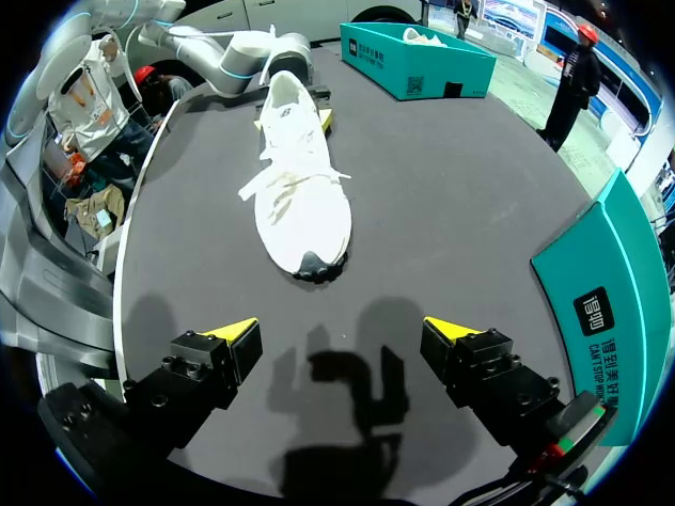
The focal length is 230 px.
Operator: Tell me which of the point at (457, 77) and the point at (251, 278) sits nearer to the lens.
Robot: The point at (251, 278).
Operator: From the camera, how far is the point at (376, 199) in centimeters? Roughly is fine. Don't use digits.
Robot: Twenty-eight centimetres.
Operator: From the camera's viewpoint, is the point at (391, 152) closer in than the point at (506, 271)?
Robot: No.
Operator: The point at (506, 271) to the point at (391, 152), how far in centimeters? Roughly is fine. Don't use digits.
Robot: Twenty-four centimetres.
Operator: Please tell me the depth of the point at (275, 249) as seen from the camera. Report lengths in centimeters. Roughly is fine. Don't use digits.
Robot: Twenty-two centimetres.
